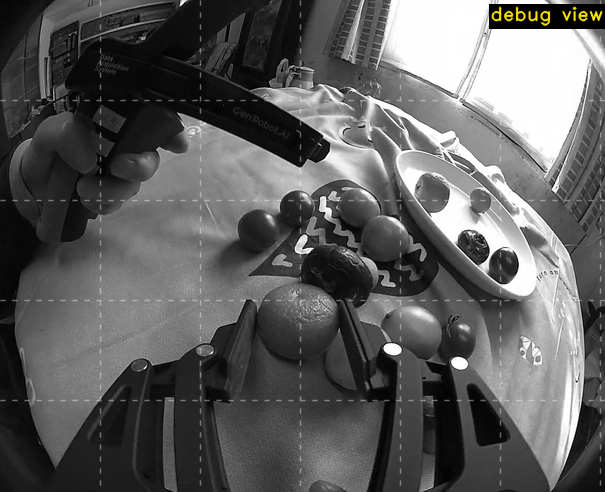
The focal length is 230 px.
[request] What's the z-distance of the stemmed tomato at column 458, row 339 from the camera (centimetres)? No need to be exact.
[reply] 13 centimeters
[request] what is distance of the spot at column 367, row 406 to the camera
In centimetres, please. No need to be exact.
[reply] 11 centimeters
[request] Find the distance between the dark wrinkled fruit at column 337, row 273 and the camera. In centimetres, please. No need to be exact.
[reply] 13 centimeters
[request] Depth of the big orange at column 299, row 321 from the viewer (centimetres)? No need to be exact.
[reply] 11 centimeters
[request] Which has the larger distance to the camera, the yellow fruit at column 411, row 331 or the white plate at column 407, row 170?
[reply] the white plate
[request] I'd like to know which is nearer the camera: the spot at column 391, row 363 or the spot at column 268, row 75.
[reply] the spot at column 391, row 363
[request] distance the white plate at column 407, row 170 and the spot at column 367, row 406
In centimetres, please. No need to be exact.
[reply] 28 centimeters
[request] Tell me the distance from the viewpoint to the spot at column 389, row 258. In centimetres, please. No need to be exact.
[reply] 18 centimeters
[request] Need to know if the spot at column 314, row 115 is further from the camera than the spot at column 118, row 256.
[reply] yes
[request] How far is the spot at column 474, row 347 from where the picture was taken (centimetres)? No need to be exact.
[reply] 12 centimeters
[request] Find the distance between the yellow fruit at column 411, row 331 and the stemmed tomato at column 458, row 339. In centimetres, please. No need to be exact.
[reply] 5 centimeters
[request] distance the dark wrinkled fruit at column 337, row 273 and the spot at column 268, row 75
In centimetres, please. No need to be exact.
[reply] 164 centimeters
